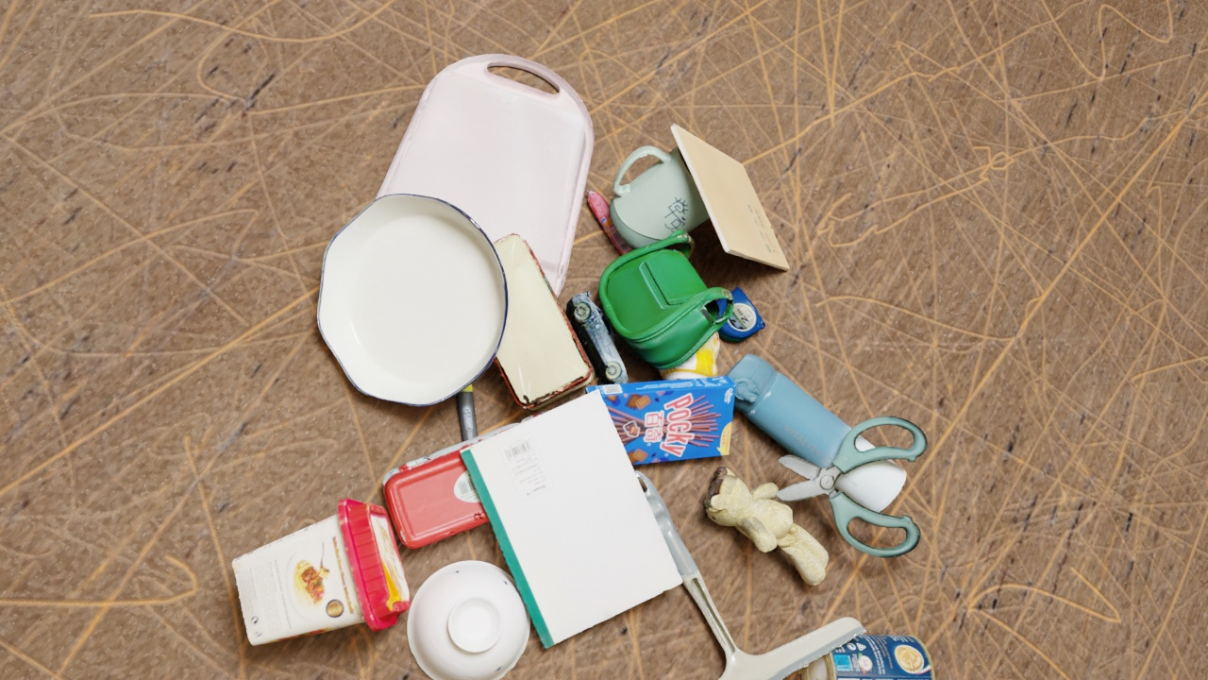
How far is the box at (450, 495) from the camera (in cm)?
86.2
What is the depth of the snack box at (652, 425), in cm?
90.4
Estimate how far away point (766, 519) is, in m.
0.88
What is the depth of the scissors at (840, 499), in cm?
90.1
